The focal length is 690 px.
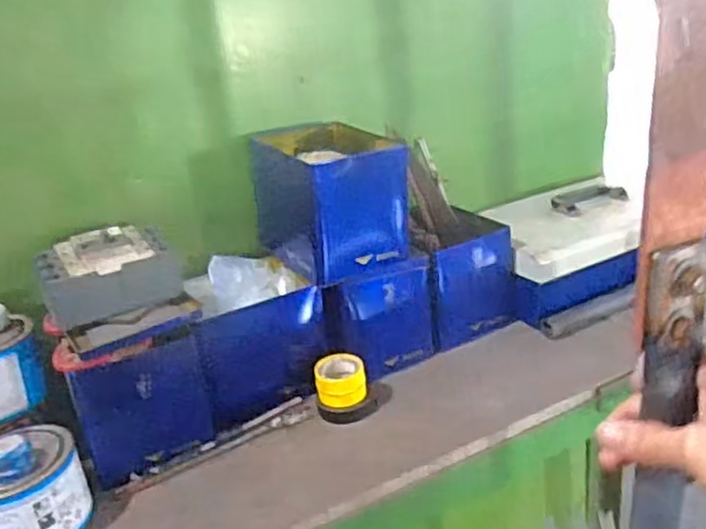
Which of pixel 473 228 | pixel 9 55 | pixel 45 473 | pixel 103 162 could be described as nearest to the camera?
pixel 45 473

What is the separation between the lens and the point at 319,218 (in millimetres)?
765

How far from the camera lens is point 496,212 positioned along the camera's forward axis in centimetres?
108.0

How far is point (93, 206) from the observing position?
32.00 inches

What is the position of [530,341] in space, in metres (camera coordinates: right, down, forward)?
(0.231, 0.100, 0.903)

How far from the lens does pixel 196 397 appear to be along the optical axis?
0.754 meters

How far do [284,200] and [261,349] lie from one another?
171 millimetres

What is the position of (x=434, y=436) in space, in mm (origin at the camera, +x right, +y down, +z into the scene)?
(92, 193, 776)

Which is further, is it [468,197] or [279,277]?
[468,197]

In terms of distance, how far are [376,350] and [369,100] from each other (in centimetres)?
34.5

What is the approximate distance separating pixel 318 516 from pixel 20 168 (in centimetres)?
49.4

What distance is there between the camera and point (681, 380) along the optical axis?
331 mm

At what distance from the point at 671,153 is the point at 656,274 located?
0.054m

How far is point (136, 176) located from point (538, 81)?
1.962 ft

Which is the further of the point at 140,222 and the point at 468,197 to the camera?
the point at 468,197

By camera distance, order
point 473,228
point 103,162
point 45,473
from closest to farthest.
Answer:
point 45,473 → point 103,162 → point 473,228

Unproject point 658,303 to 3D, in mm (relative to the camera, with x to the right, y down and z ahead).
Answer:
(141, 18, 319)

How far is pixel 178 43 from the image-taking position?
31.87 inches

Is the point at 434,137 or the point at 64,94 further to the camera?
the point at 434,137

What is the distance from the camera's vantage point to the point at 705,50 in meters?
0.285

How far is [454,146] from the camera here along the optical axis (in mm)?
1032

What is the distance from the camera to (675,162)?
0.984ft

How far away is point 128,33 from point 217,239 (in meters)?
0.267
